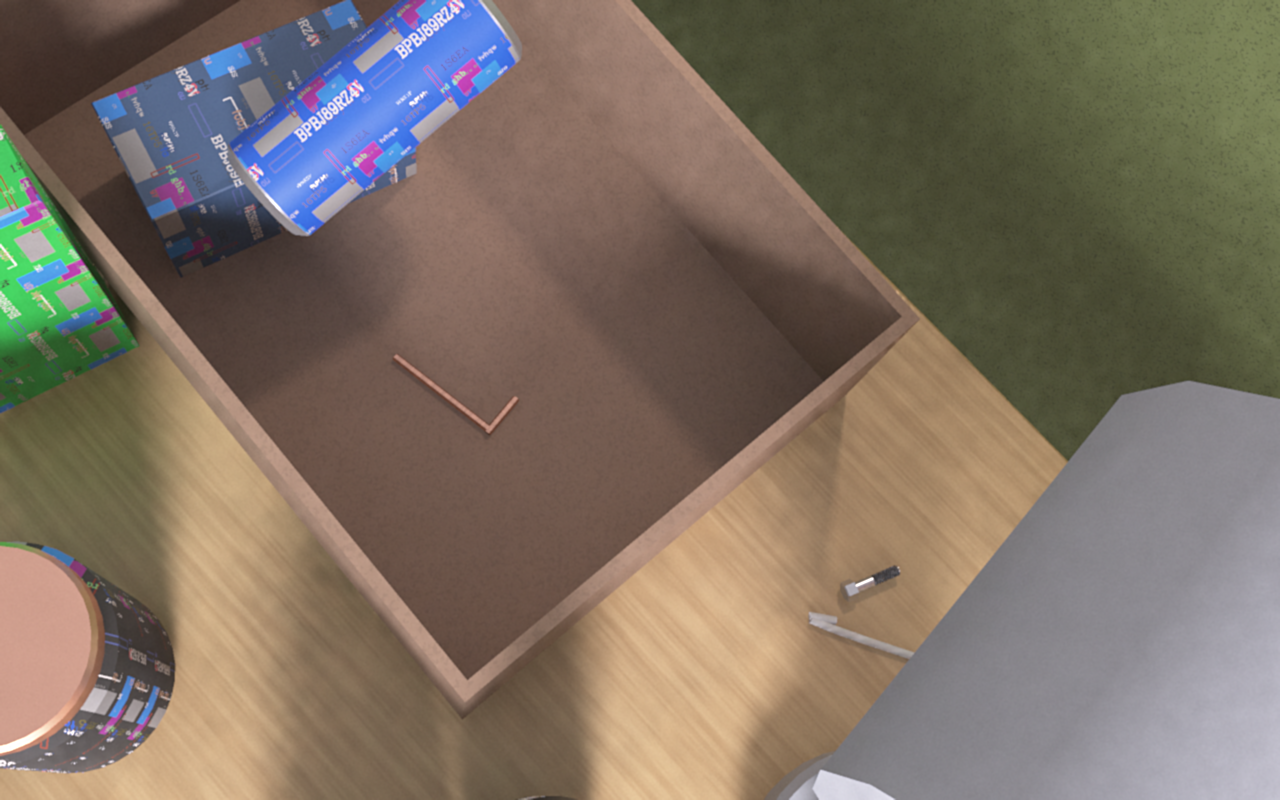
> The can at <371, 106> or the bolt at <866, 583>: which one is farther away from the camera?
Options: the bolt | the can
the bolt
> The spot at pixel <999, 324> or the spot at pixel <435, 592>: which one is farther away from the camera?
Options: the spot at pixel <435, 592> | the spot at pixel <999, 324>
the spot at pixel <999, 324>
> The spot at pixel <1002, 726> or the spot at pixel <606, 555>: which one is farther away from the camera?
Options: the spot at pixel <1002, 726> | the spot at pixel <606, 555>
the spot at pixel <606, 555>
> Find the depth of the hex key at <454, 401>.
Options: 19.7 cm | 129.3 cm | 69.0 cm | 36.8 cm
69.0 cm
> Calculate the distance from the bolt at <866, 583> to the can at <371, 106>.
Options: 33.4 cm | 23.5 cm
33.4 cm
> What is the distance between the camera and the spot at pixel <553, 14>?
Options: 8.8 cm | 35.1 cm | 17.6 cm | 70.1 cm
70.1 cm
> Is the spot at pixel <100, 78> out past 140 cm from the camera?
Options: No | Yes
No
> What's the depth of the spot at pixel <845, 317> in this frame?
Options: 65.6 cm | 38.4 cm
65.6 cm
